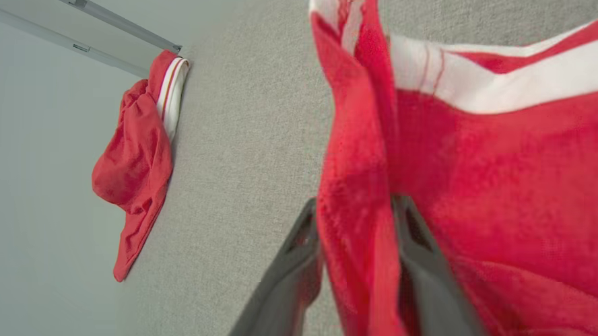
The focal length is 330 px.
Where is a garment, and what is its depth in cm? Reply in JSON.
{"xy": [133, 170], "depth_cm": 37.9}
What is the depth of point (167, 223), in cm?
36.0
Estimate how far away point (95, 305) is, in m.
0.822
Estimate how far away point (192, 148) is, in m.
0.353
